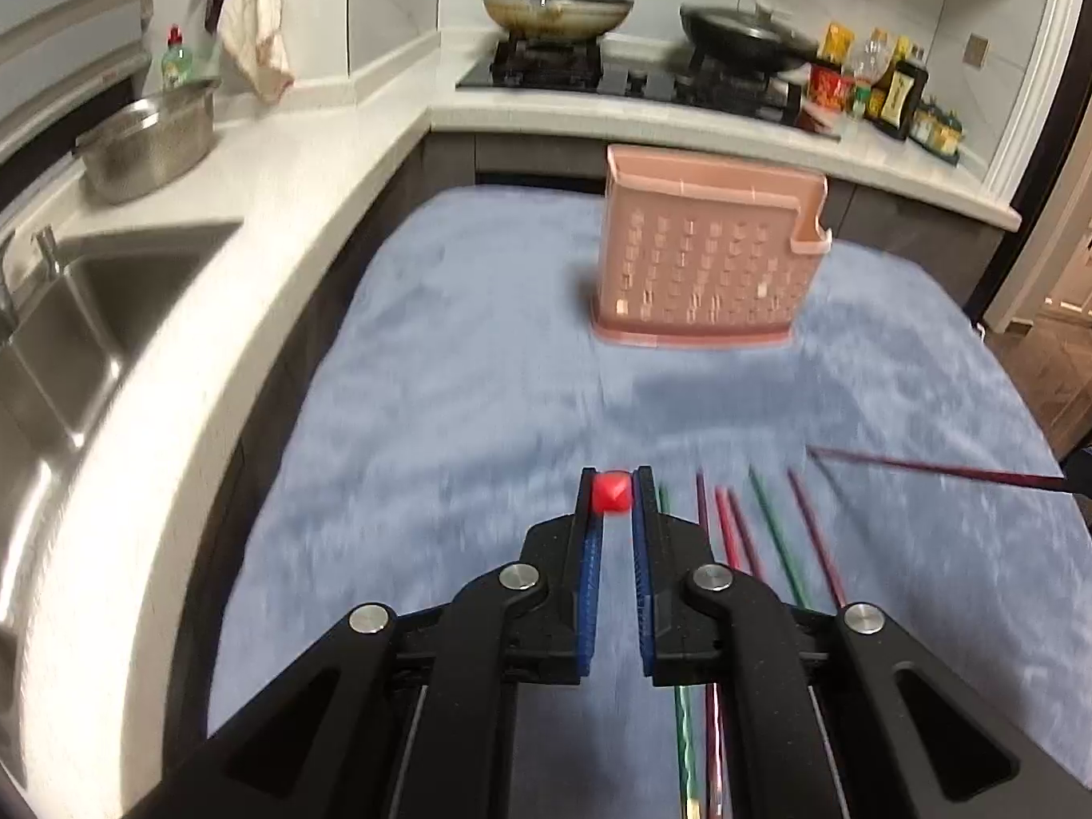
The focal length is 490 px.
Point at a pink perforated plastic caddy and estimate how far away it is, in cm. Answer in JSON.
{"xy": [715, 247], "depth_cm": 35.1}
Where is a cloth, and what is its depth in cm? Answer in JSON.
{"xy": [466, 391], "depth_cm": 34.8}
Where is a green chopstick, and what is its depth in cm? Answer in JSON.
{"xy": [785, 558], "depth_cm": 27.9}
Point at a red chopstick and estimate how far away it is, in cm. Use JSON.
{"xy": [799, 489], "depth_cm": 31.8}
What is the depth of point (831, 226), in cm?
91.0
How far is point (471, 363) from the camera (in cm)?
37.0
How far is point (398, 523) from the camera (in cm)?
26.3
